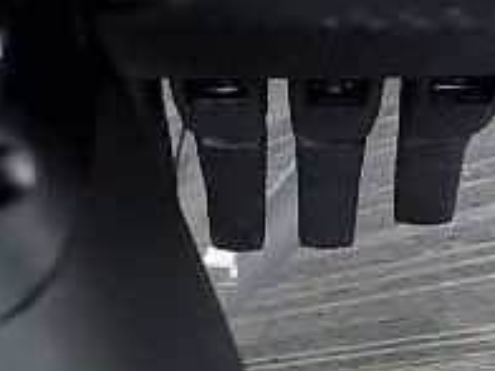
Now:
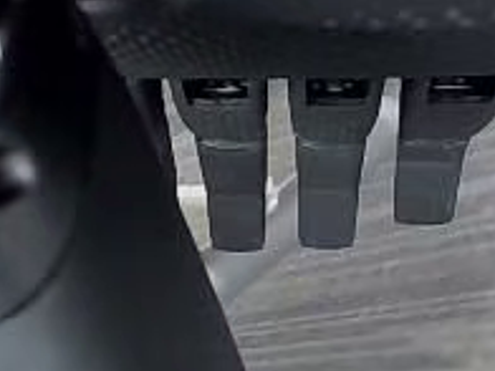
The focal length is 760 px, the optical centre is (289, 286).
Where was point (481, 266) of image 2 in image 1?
[423, 310]
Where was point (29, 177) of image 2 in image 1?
on the gripper
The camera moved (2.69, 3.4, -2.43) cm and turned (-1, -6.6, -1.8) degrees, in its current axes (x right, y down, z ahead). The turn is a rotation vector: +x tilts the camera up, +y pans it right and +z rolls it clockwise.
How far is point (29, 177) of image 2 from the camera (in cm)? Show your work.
Same point in image 1: it moves with the camera, so can't triangulate
Depth by eye ~ 4.8 cm
